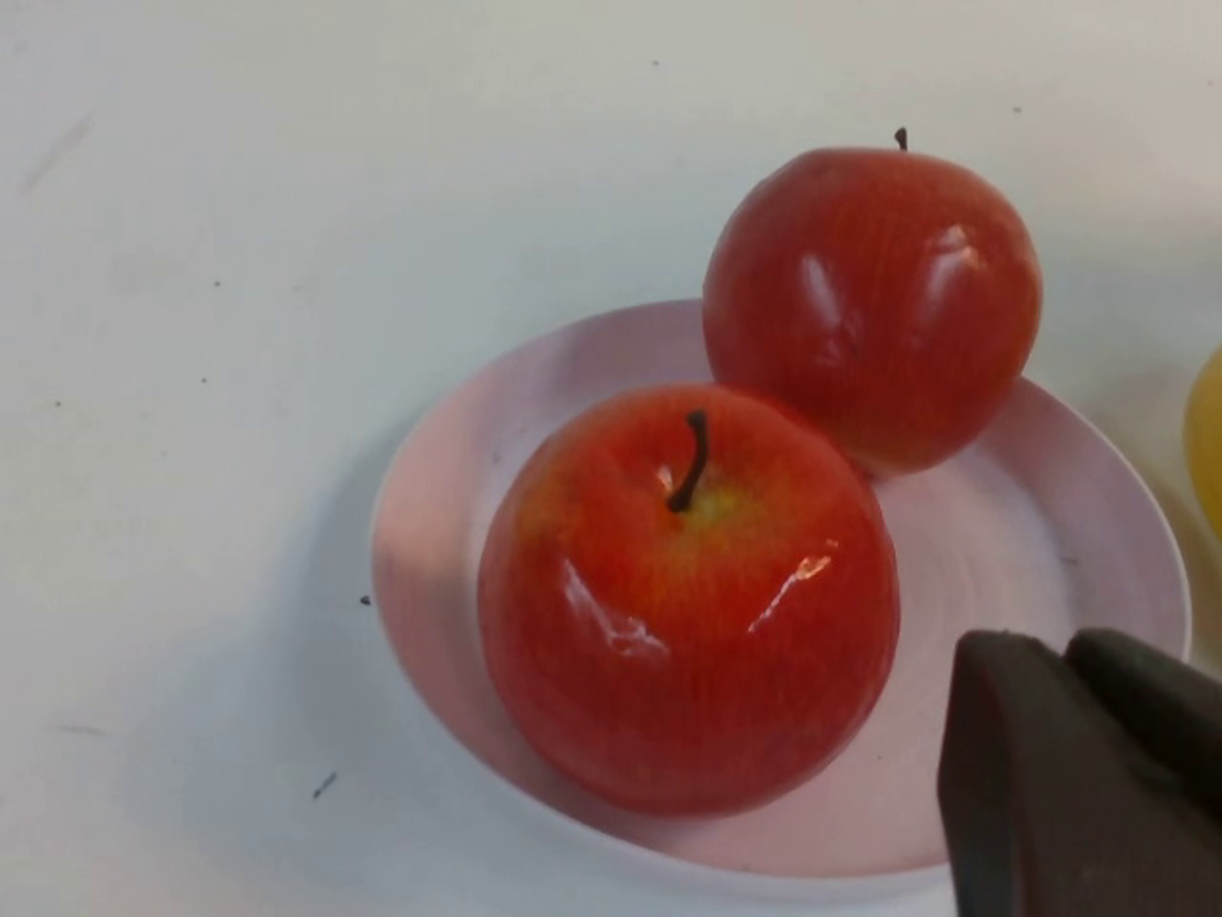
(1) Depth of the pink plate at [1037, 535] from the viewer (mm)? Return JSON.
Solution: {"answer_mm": 289}
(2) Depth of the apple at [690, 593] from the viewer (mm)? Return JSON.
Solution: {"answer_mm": 188}
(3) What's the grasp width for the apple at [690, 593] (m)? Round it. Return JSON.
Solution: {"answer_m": 0.08}
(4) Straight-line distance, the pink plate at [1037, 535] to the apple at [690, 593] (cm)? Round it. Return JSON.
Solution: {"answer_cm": 14}
